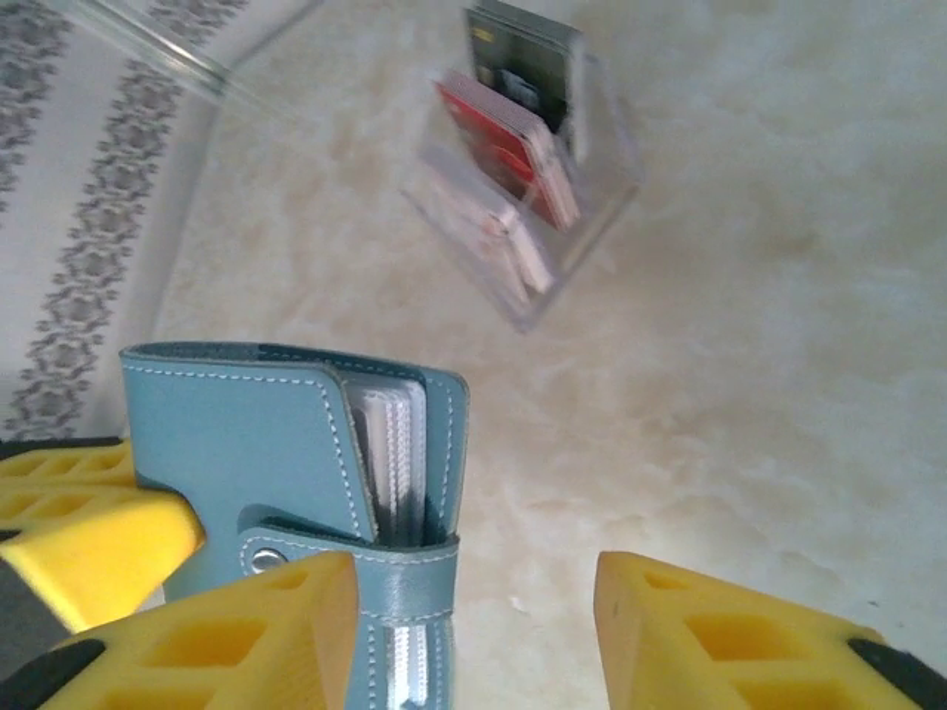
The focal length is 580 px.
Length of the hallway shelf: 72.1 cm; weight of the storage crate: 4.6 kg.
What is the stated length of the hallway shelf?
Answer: 72.1 cm
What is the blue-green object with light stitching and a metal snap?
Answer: It is a card wallet with a strap closure.
The card holder located at (252, 437) sits on which side of the fingers, left or right?
Answer: left
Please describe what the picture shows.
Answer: The picture shows a blue-green snap wallet beside yellow gripper fingers, with a clear holder containing cards on a mottled beige surface and a patterned grey and white fabric at the upper left.
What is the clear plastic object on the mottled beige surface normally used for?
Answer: It is normally used for holding and displaying cards upright.
